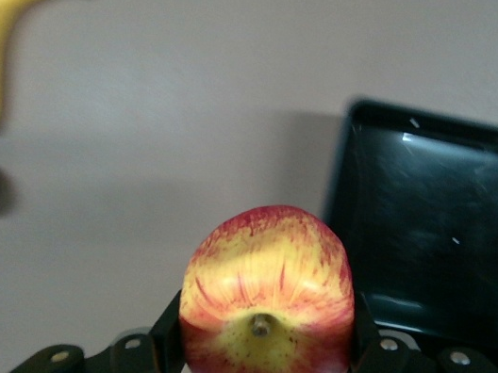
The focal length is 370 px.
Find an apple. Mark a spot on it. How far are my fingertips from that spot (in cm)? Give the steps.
Where the fingertips would meet: at (270, 319), depth ≈ 16.4 cm
Apple: at (266, 303), depth ≈ 11.6 cm
Forward = object depth - fingertip depth = 11.6 - 16.4 = -4.8 cm
Right of the fingertips ≈ 0.2 cm
Down from the fingertips ≈ -2.3 cm
Total distance = √(forward² + right² + down²) = √((-4.8)² + 0.2² + (-2.3)²) = 5.3 cm
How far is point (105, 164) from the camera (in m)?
0.40
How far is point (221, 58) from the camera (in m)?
0.38
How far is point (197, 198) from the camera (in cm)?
39.9
